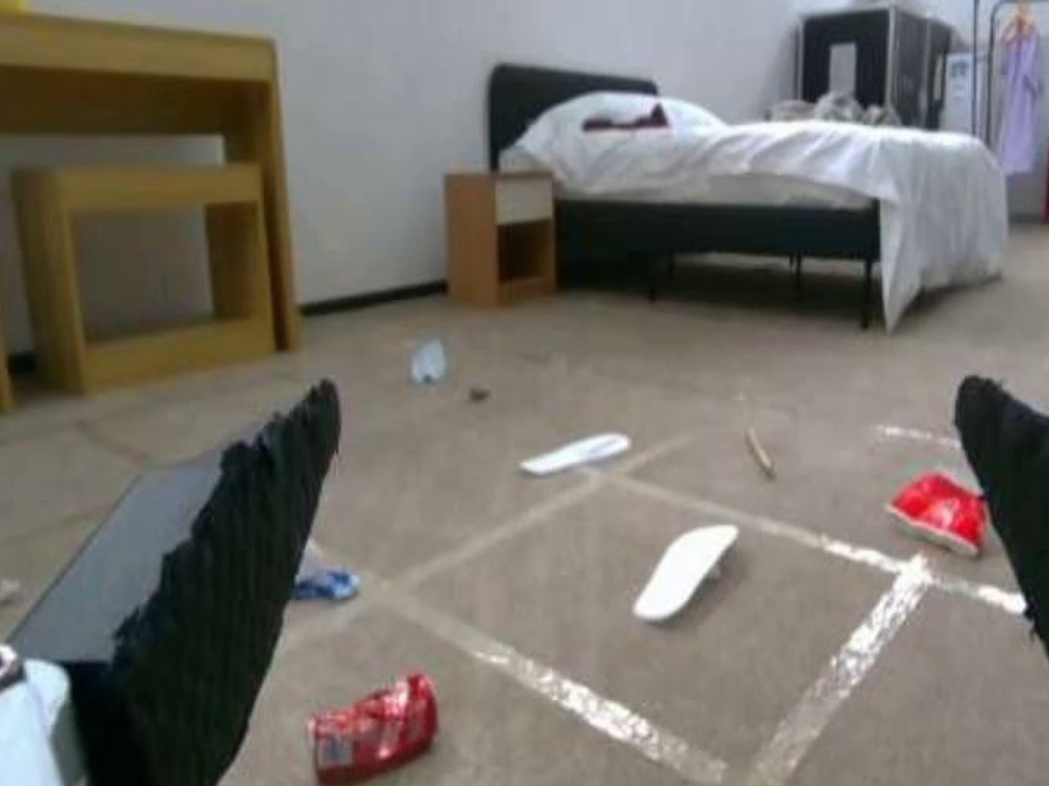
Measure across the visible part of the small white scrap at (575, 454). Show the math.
Physical span ~ 24.5 cm
Opposite edges: (523, 469), (628, 440)
Span in the image = sqrt((628 - 523)**2 + (469 - 440)**2) = 109 px
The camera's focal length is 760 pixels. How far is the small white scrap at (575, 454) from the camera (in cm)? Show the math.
Depth = focal length * physical span / span in the image = 760 * 24.5 / 109 = 170.8 cm
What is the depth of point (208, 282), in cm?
279.6
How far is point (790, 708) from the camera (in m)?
0.87
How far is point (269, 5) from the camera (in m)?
2.90
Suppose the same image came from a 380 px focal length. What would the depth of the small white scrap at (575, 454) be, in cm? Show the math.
Depth = focal length * physical span / span in the image = 380 * 24.5 / 109 = 85.4 cm
